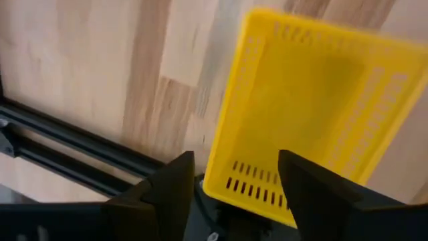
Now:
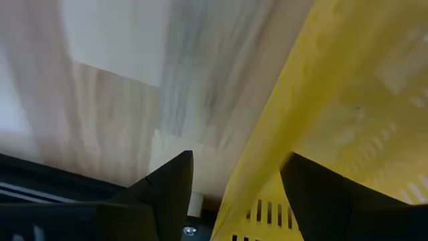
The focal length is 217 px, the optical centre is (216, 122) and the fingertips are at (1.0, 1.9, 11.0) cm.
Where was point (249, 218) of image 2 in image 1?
[234, 169]
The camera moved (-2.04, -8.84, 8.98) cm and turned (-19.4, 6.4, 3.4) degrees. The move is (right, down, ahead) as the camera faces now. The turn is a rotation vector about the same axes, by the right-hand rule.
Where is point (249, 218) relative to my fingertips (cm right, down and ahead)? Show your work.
In image 1: (234, 169)
Lens distortion: small
Corrected for the turn = (234, 169) rotated by (19.4, -6.4, -3.4) degrees = (210, 94)
Parallax in y = 94 - 218 = -124 px
Pixels from centre = 94 - 122 = -28 px
Depth = (focal length · move down - pixels from centre · move ahead) / parallax = (217 · (-8.84) - (-28) · 8.98) / (-124) = (-1918.28 - (-251.44)) / (-124) = -1666.84 / (-124) = 13.4 cm
Right of the camera = (x - centre x) · depth / focal length = (249 - 216) · 13.4 / 217 = 2.0 cm
Down from the camera = (y - centre y) · depth / focal length = (218 - 122) · 13.4 / 217 = 5.9 cm
From the fingertips = (right, down, depth) - fingertips = (2.0, 5.9, 13.4) - (1.0, 1.9, 11.0) = (1.0, 4.0, 2.4) cm
Between the fingers? no
